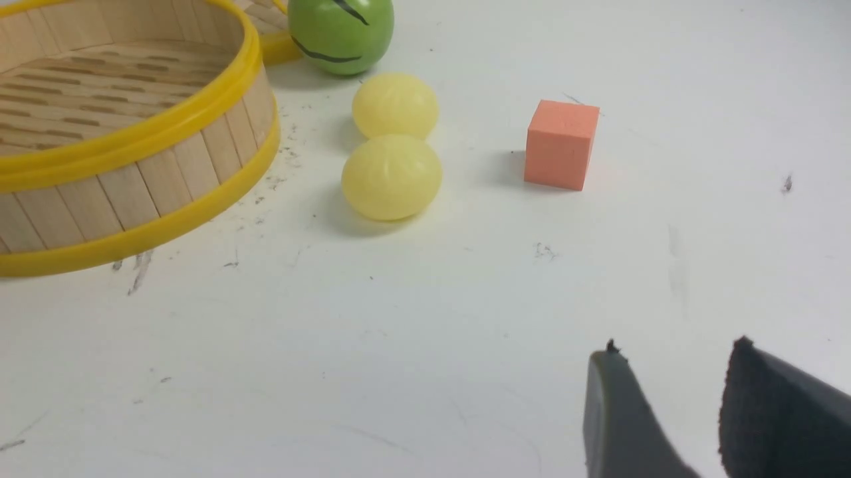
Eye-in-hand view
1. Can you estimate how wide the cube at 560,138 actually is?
Roughly 3.6 centimeters
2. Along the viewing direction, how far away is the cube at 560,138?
Roughly 33.4 centimeters
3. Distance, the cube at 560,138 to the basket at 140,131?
Roughly 21.5 centimeters
